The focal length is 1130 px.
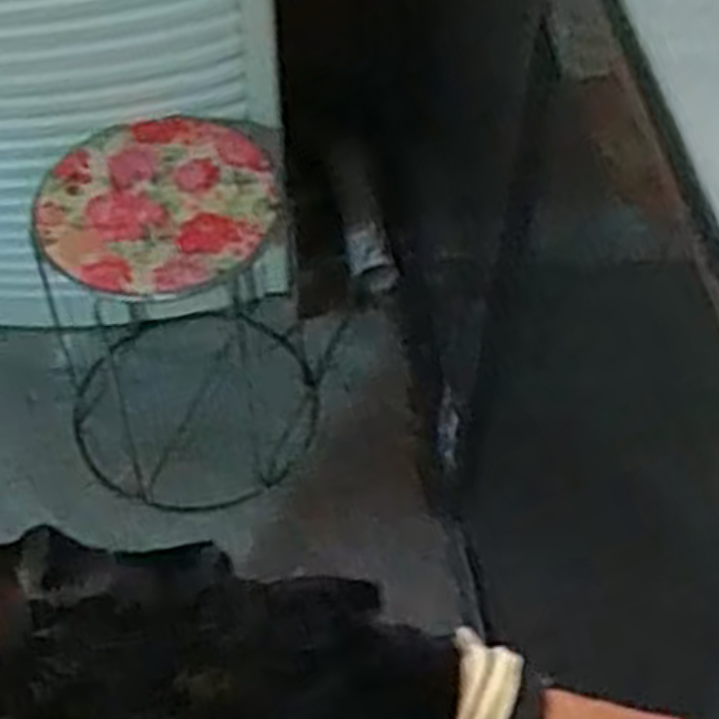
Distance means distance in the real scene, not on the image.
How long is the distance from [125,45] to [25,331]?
22.97 inches

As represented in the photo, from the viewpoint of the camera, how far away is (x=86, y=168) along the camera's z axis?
1.391 metres

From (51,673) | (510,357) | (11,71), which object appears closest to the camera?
(51,673)

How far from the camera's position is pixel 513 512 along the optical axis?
1.820m

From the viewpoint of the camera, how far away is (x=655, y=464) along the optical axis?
1.817 metres

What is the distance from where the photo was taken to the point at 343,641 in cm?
34.4

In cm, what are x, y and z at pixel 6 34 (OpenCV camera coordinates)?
(-41.1, -37.8, 132.0)

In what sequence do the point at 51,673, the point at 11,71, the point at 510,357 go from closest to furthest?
the point at 51,673 → the point at 11,71 → the point at 510,357

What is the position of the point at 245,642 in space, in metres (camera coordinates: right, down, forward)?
(-0.035, 0.087, 0.340)

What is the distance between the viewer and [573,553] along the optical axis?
72.86 inches

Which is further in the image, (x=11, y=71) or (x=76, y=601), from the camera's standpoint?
(x=11, y=71)

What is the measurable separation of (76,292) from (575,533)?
34.65 inches

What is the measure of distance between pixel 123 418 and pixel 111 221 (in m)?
0.578

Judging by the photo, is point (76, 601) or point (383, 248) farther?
point (383, 248)

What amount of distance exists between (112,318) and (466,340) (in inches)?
21.62

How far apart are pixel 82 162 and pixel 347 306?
23.23 inches

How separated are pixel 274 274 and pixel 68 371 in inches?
14.66

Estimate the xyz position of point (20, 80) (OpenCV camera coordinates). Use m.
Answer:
(-0.417, -0.343, 1.392)

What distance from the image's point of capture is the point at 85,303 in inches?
68.21

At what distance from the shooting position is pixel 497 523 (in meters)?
1.840

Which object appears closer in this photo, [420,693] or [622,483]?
[420,693]

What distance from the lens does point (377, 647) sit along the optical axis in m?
0.347

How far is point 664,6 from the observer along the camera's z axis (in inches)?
59.52
